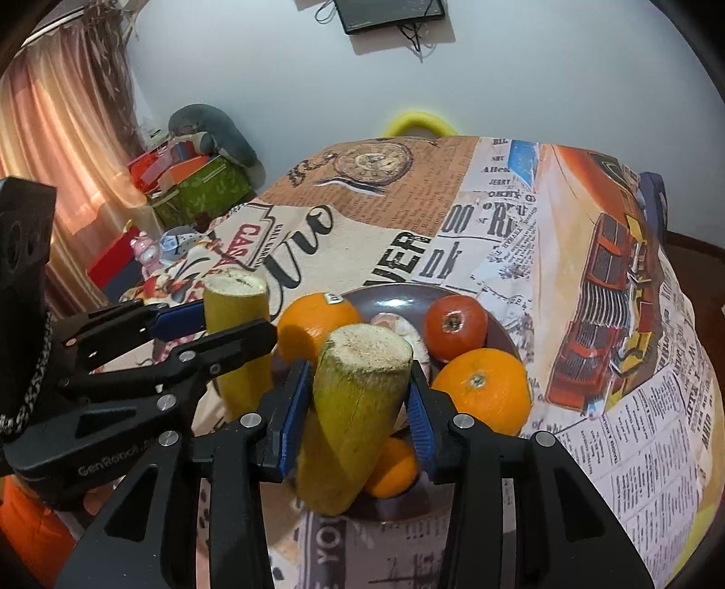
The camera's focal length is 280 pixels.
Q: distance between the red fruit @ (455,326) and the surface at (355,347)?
97 millimetres.
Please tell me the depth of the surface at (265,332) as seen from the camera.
128 millimetres.
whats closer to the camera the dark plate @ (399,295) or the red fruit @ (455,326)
The red fruit.
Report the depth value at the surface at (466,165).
375 millimetres.
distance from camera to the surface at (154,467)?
51 millimetres.
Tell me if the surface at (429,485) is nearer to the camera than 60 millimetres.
Nope.
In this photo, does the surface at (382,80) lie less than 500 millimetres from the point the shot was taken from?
Nope.
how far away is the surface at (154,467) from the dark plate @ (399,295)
221 millimetres.
